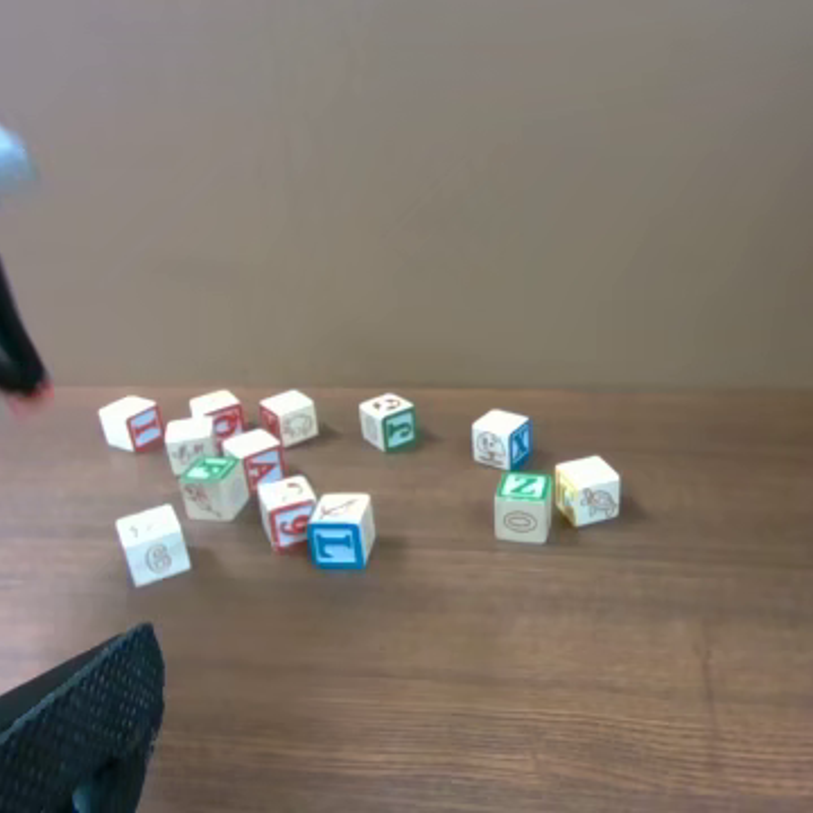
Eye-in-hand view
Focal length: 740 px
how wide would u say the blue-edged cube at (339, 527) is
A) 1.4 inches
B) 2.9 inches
A
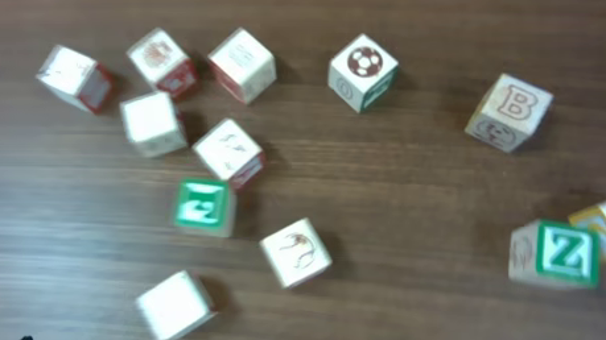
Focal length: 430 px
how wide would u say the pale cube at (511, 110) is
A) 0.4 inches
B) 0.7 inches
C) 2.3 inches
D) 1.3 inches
D
